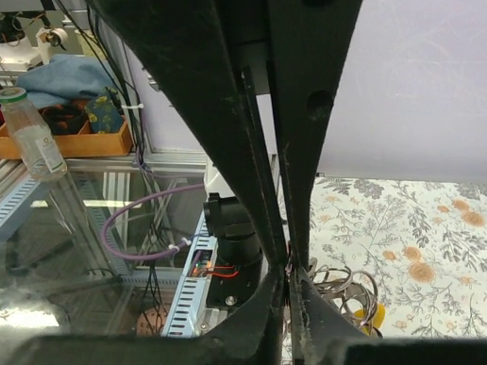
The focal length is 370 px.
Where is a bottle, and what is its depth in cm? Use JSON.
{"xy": [29, 132], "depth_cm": 65.3}
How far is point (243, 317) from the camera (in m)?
0.09
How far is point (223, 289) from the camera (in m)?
0.53
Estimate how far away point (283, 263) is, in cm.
14.7
